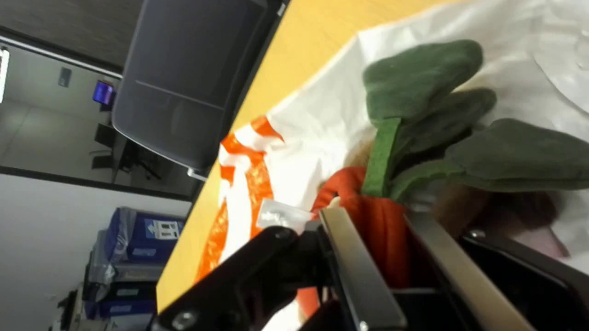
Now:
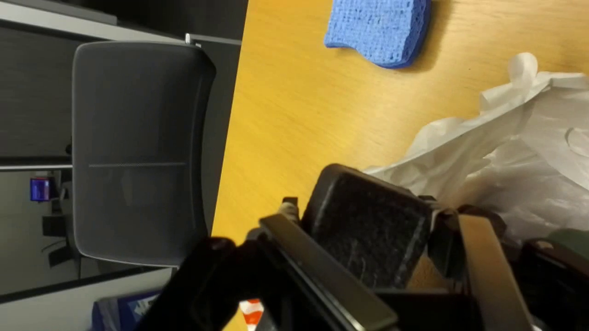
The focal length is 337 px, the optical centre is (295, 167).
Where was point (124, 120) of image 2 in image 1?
[186, 23]
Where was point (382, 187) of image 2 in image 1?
moved
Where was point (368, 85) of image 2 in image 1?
[403, 3]
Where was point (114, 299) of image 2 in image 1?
[134, 211]
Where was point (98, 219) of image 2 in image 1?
[138, 104]
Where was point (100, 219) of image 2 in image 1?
[139, 104]
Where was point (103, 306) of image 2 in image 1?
[123, 214]
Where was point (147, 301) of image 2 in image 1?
[161, 224]
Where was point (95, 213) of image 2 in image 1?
[137, 98]
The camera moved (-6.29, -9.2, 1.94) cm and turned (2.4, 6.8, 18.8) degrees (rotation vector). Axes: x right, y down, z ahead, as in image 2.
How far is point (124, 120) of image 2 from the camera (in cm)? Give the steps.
In image 1: (186, 23)
Lens distortion: small
Without the rotation = (186, 23) rotated by (-2.4, -6.8, -18.8) degrees = (102, 83)
Parallax in y = 83 - 120 = -37 px
Pixels from centre = 83 - 167 = -84 px
Depth = (focal length * move down - pixels from centre * move ahead) / parallax = (337 * (-9.2) - (-84) * 1.94) / (-37) = (-3100.4 - (-162.96)) / (-37) = -2937.44 / (-37) = 79.4 cm
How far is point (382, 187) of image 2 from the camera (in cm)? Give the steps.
In image 1: it moved, so can't triangulate
Estimated depth: about 14.0 cm
